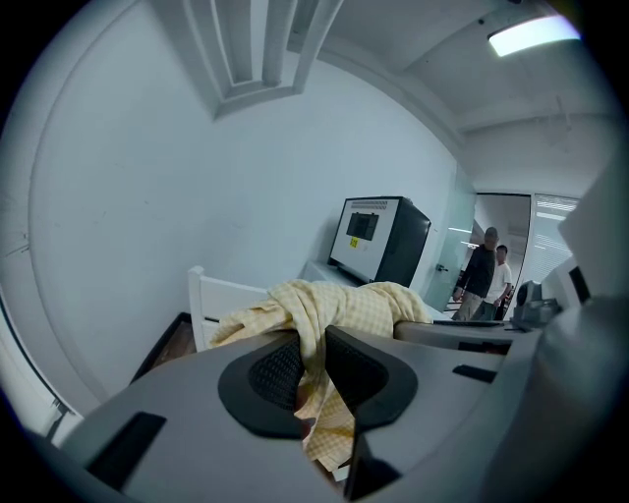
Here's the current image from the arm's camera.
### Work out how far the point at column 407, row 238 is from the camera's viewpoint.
66.3cm

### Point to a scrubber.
No scrubber visible

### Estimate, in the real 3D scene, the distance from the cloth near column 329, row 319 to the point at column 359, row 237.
72.8cm

